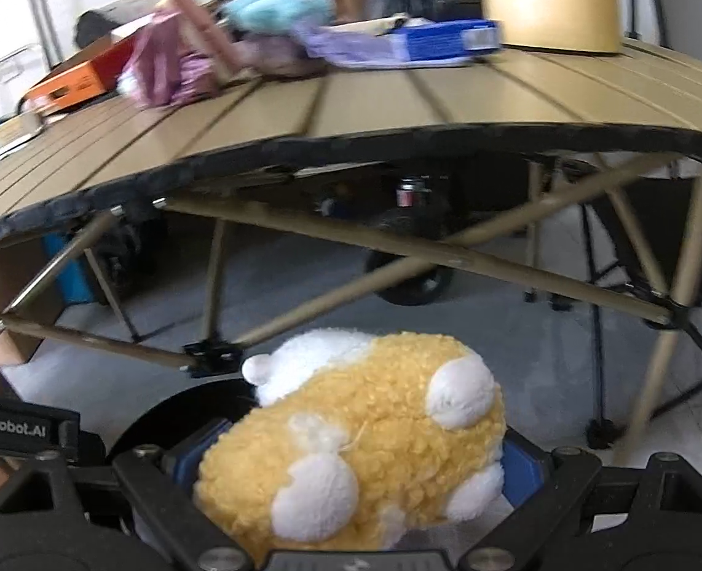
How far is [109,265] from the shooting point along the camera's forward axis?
0.84m

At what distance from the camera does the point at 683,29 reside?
147.3cm

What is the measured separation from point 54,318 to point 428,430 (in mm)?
1250

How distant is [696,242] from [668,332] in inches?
3.62

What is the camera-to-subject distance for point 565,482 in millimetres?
75

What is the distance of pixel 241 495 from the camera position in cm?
8.1

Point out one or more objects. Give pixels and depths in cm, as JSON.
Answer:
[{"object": "blue box", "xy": [436, 39], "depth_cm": 28.7}, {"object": "slatted table", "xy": [418, 114], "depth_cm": 18.9}, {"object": "orange box", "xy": [77, 79], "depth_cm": 66.9}]

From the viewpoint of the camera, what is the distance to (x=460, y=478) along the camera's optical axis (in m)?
0.10

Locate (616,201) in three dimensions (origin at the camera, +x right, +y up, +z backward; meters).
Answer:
(0.266, 0.089, -0.401)

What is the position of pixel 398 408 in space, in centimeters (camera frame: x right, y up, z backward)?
(1.1, -2.7, -10.0)

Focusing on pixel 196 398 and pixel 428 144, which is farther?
pixel 196 398

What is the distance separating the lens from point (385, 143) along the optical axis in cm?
17.3

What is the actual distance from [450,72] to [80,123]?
0.46 metres

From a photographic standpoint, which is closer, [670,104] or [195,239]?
[670,104]

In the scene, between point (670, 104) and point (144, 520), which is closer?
point (144, 520)

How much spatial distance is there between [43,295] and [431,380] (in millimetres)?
1221

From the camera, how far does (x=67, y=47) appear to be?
1051 mm

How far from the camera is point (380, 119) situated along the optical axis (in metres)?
0.19
